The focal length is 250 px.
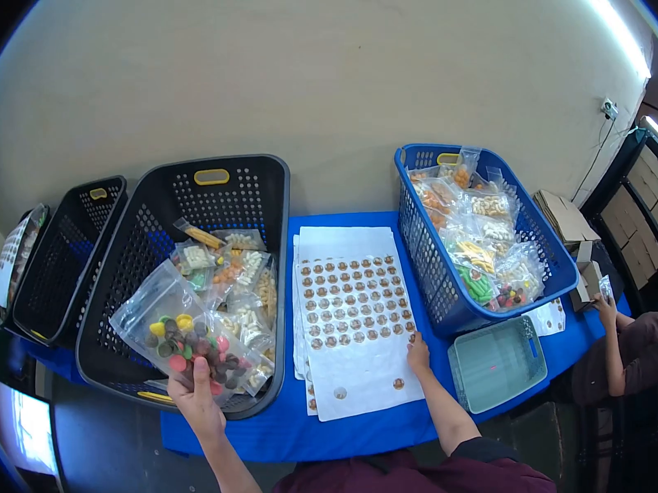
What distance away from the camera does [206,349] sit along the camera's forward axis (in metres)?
0.23

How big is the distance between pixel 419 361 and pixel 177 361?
1.762 ft

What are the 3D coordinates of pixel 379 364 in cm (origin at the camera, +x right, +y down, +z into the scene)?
(13.5, 31.7, 61.6)

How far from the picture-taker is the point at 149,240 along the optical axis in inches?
22.59

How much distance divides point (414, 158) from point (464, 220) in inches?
9.70

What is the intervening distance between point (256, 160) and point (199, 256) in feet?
1.01

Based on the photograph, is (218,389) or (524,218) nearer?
(218,389)

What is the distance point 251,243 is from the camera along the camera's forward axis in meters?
0.75

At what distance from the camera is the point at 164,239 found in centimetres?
64.7

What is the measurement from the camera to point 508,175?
68.3cm

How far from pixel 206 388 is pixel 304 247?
64.6 centimetres

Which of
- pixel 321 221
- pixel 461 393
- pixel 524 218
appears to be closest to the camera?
pixel 461 393

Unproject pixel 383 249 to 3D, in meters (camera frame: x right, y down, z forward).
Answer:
(0.185, 0.010, 0.849)

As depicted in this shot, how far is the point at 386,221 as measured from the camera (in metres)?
0.92

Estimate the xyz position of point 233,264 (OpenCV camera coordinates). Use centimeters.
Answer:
(-26.9, 5.0, 67.6)

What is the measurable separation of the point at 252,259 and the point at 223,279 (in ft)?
0.36

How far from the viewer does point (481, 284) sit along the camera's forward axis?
521 mm

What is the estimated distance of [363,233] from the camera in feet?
2.90

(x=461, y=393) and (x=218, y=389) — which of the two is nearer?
(x=218, y=389)

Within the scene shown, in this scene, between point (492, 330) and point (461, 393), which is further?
point (492, 330)

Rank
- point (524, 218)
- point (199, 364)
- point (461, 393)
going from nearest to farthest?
point (199, 364), point (461, 393), point (524, 218)

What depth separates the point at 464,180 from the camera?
757 millimetres

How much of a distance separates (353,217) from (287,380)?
1.969 feet
